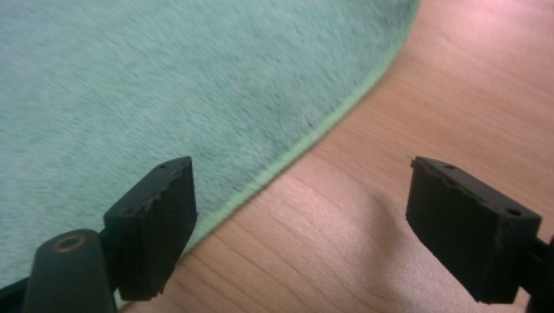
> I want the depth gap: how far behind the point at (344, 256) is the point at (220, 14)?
About 5.0 centimetres
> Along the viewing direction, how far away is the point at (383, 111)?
About 13.3 centimetres
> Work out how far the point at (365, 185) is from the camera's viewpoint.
About 11.9 centimetres
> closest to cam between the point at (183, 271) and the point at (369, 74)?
The point at (183, 271)
